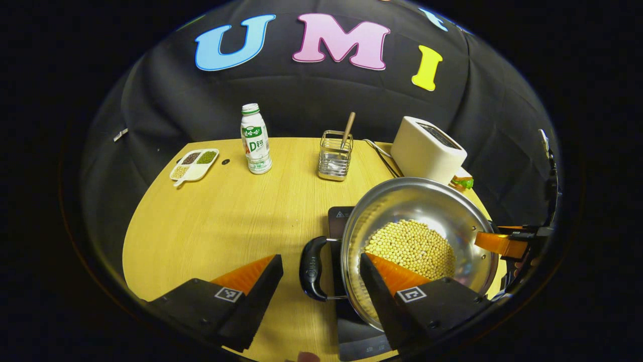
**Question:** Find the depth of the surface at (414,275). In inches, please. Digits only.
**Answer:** 3.5

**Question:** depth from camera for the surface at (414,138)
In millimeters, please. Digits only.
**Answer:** 349

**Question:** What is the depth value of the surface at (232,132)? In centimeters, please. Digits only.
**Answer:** 59.1

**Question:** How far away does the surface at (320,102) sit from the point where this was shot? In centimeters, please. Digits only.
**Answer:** 55.6

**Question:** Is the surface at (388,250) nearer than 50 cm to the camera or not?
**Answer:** yes

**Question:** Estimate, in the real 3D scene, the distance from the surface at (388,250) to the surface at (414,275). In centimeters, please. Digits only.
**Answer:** 12.1

